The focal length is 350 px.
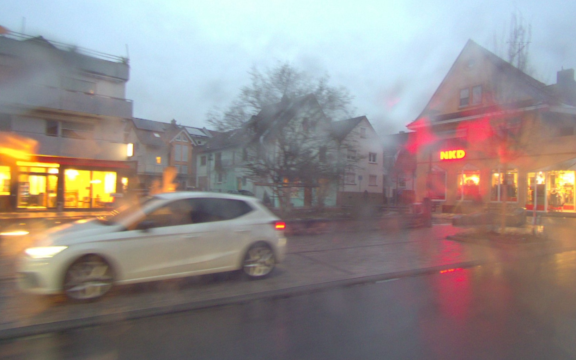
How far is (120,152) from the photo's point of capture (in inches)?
919

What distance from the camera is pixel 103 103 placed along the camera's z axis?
22684mm

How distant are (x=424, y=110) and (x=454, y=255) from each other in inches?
294

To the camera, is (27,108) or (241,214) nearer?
(241,214)

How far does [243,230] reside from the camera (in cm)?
576

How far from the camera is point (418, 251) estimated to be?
8.57m

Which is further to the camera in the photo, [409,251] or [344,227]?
[344,227]

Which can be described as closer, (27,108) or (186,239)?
(186,239)

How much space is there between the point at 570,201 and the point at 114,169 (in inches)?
1250

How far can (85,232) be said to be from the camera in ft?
15.3

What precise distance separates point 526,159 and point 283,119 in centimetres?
2044

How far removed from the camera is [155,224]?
510 centimetres

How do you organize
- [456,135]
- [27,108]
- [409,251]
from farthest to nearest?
[456,135] > [27,108] > [409,251]

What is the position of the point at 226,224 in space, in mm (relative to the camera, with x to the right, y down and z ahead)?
(-1013, 699, 5652)

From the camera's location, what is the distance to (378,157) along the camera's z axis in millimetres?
42369

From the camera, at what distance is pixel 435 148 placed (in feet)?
96.9

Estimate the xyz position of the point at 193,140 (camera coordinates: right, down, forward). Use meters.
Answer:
(-12.87, -5.19, 47.04)

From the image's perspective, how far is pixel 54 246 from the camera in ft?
14.7

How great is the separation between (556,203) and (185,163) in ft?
130

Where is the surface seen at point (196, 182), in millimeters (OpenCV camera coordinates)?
(-12345, 326, 46426)

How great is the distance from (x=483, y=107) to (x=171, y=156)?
40348 millimetres

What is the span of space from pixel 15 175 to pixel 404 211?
22.5 m

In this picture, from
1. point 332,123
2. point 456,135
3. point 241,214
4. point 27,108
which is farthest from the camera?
point 456,135
